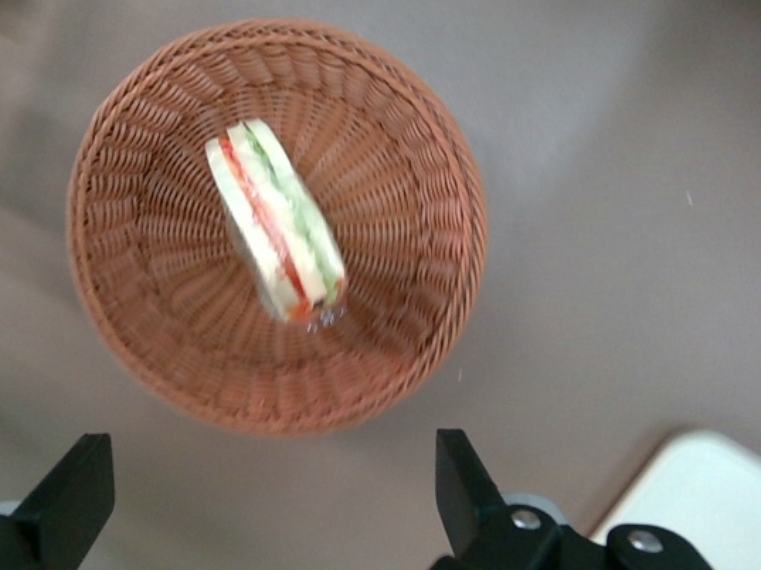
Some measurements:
Query: With the gripper at the image centre, which of its sides is more likely to bump the reddish-brown wicker basket near x=138, y=260, left or right?
Result: left
Query: If the reddish-brown wicker basket near x=138, y=260 must leave the photo by the nearest side, which way does it travel, left or right?
Result: left
